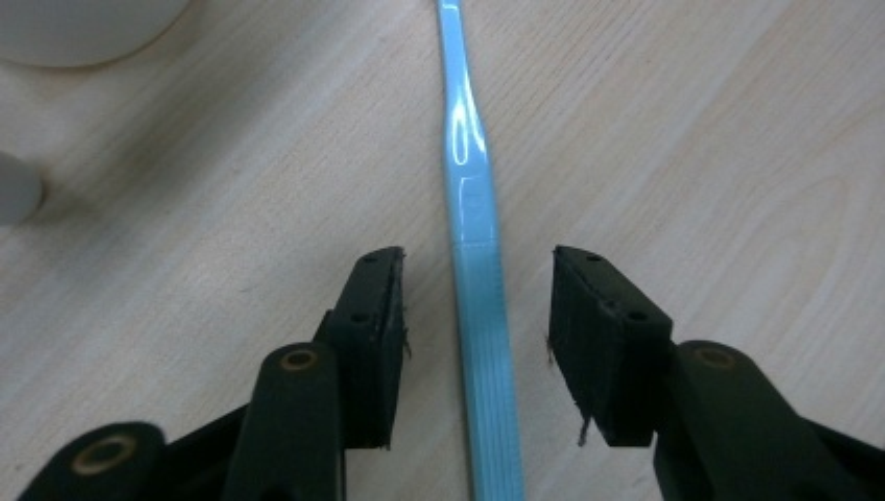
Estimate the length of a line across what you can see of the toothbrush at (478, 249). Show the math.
Real span ≈ 1.2 cm
Edges: (454, 252), (500, 248)
Span in the image = √((500 - 454)² + (252 - 248)²) = 46 px
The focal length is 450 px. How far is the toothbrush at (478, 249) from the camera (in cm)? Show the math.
Depth = focal length · real span / span in the image = 450 · 1.2 / 46 = 11.7 cm
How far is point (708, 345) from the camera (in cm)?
6.9
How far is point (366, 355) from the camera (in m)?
0.069
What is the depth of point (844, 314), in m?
0.133
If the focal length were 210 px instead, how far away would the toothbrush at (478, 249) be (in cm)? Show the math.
Depth = focal length · real span / span in the image = 210 · 1.2 / 46 = 5.5 cm
